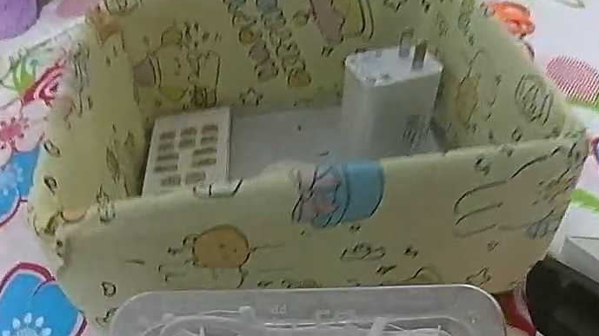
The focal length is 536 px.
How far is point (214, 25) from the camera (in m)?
0.268
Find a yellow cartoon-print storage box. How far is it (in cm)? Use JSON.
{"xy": [299, 237], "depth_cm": 17.5}
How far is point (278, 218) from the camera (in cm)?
16.5
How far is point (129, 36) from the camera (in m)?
0.265
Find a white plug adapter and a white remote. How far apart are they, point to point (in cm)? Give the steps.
White plug adapter: pixel (390, 102), depth ≈ 26.0 cm
White remote: pixel (188, 151), depth ≈ 27.8 cm
Offset across the image ≈ 10.7 cm
Depth offset = 27.8 - 26.0 = 1.8 cm
Straight-line distance = sqrt(offset across the image^2 + depth offset^2) = sqrt(10.7^2 + 1.8^2) = 10.9 cm
